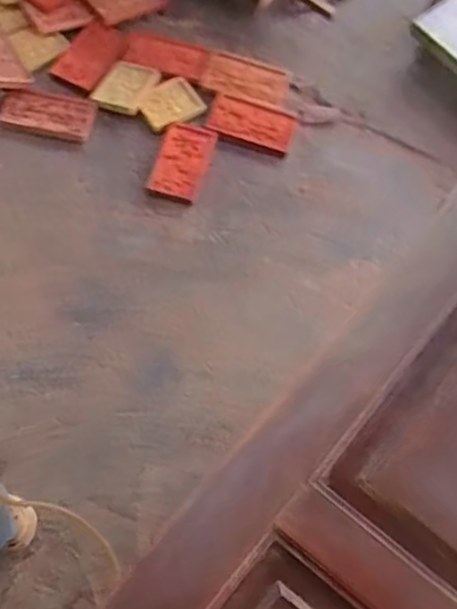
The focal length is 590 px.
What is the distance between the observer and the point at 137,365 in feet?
4.677

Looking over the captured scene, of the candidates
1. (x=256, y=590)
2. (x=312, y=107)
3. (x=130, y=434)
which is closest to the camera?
(x=256, y=590)

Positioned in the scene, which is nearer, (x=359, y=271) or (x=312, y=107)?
(x=359, y=271)

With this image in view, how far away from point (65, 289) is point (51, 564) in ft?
2.242

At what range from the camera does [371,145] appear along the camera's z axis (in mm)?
1819

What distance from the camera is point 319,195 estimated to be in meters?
1.697

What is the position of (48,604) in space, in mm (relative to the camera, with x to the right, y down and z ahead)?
(-389, 650, 1169)

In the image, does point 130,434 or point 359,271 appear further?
point 359,271

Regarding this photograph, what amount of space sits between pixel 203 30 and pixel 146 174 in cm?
63.1

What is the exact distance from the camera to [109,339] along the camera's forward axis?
1454 millimetres

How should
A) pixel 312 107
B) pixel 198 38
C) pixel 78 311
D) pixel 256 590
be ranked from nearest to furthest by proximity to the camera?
pixel 256 590 → pixel 78 311 → pixel 312 107 → pixel 198 38

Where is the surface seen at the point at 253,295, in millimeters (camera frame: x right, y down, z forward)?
(63, -17, 1541)

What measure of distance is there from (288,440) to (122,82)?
1424mm

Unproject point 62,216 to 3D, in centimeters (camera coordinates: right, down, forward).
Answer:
(-45.3, -23.5, 161.5)

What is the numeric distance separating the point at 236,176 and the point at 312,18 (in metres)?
0.717

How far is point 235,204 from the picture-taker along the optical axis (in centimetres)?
166.6

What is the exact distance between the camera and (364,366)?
2.406 ft

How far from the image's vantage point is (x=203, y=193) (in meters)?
1.684

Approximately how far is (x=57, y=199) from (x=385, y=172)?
0.911 metres

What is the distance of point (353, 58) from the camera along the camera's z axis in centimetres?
212.6

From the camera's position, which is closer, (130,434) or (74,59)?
(130,434)

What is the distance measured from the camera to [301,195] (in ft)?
5.523

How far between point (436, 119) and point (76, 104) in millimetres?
1140
